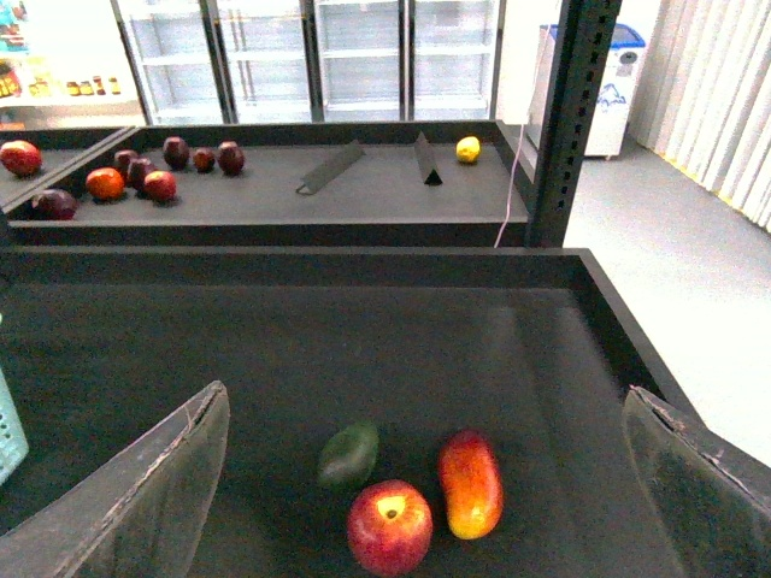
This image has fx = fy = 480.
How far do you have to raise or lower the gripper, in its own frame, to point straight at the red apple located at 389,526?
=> Down: 0.333 metres.
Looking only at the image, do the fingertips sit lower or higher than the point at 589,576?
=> Higher.
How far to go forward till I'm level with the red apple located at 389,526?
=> 0.196 metres.
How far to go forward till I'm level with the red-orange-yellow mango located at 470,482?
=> 0.249 metres.
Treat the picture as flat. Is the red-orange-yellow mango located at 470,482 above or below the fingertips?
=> Below.
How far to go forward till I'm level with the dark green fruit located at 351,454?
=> 0.284 metres.
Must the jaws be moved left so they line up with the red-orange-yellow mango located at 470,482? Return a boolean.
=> False
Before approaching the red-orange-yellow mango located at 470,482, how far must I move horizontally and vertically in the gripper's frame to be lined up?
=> Right: 0.077 metres, down: 0.338 metres.
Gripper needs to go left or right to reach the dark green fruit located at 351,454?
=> Left.
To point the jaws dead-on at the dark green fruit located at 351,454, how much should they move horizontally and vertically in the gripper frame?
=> Left: 0.046 metres, down: 0.337 metres.
